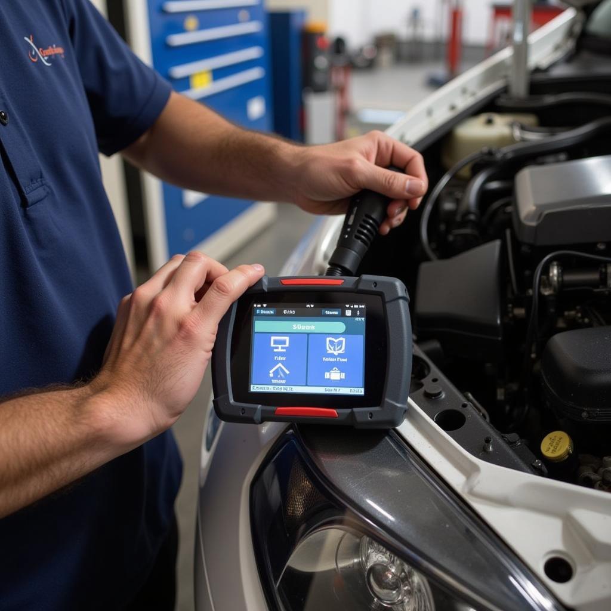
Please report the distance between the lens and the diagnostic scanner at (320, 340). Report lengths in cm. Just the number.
93.2
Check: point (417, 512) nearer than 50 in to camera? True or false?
True
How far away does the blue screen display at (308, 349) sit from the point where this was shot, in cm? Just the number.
93.3
